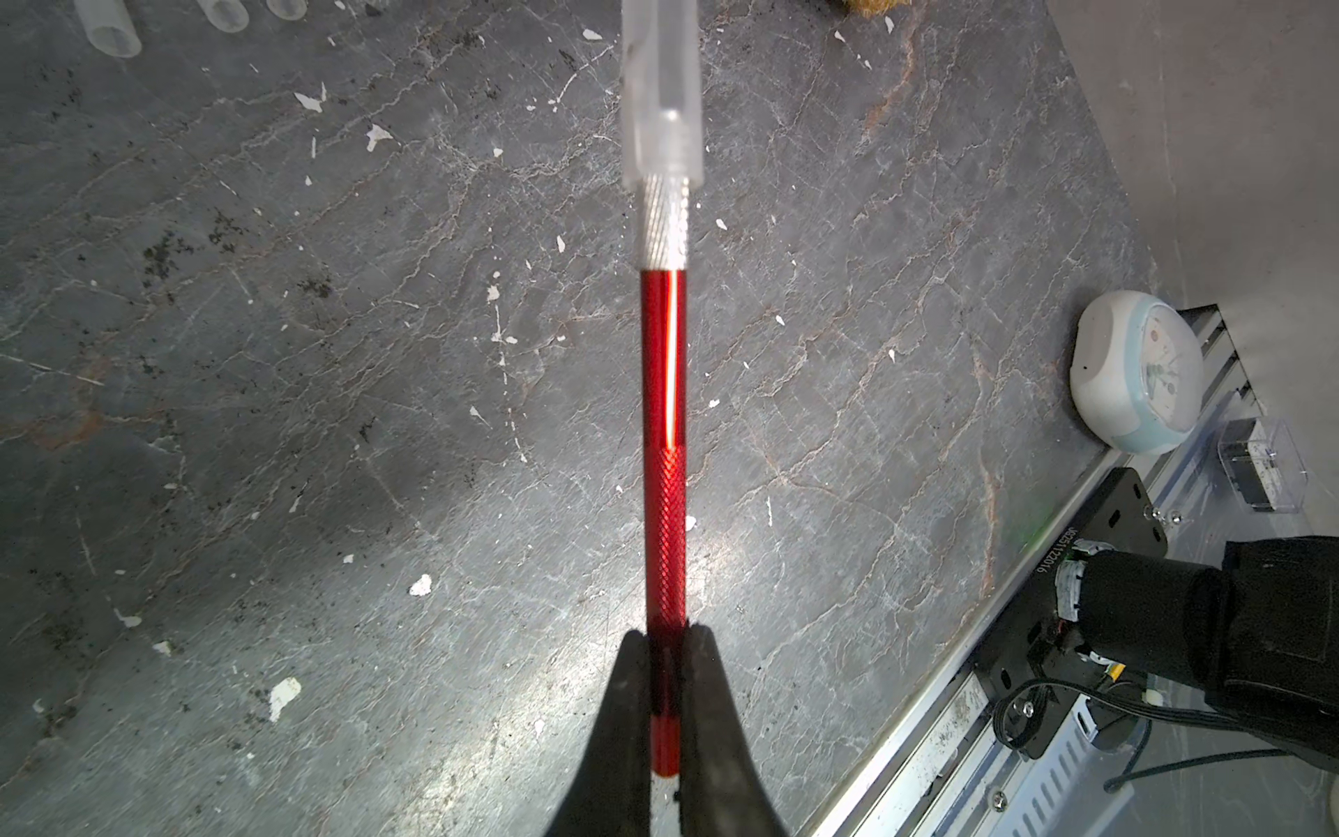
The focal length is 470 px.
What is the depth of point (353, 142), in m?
0.187
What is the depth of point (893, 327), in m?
0.283
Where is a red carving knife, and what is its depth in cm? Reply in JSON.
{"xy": [666, 464], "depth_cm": 7.5}
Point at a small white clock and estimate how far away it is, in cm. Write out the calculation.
Position in the image: (1138, 369)
Edge pixels: (1072, 359), (1205, 387)
Size in the image = √((1205 − 1072)² + (387 − 359)²) = 136 px
True size ≈ 9.5 cm
Depth = focal length × true size ÷ size in the image = 470 × 9.5 ÷ 136 = 32.8 cm
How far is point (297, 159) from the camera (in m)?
0.179
